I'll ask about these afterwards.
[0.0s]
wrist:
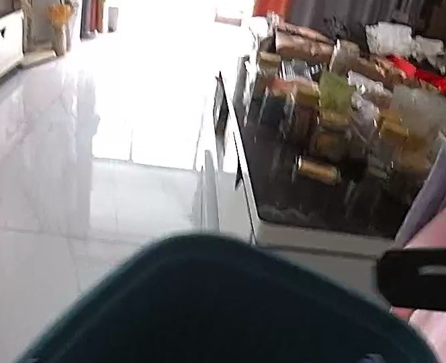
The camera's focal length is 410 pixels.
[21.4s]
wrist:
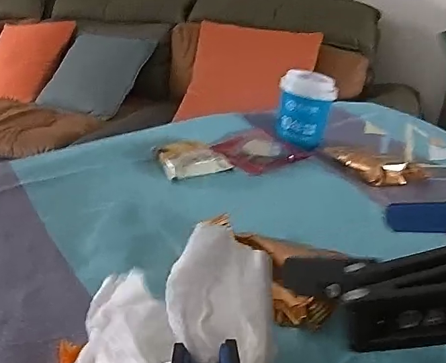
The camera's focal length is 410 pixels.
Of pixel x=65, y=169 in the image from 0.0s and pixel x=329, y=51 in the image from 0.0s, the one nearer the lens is pixel x=65, y=169 in the image from 0.0s.
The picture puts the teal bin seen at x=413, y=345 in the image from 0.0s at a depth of 20.5 centimetres.
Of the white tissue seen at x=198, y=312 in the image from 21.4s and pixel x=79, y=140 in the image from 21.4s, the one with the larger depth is pixel x=79, y=140 in the image from 21.4s.
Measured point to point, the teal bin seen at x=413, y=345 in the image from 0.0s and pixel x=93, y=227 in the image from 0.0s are 120.1 centimetres apart.
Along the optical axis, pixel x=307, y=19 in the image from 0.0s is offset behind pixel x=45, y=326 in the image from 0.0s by 251.9 centimetres.
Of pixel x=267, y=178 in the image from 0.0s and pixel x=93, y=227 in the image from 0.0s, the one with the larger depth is pixel x=93, y=227 in the image from 0.0s.
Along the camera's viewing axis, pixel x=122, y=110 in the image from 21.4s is 148.3 centimetres out.
